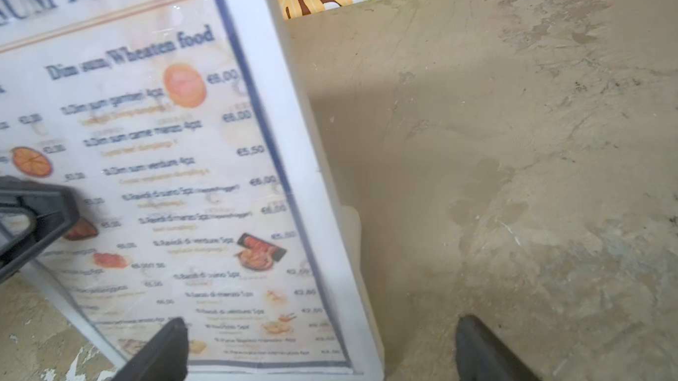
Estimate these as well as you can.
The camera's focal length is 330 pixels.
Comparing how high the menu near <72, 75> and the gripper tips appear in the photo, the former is higher.
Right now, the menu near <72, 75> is 112 mm from the gripper tips.
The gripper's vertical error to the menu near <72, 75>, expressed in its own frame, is 58 mm up.
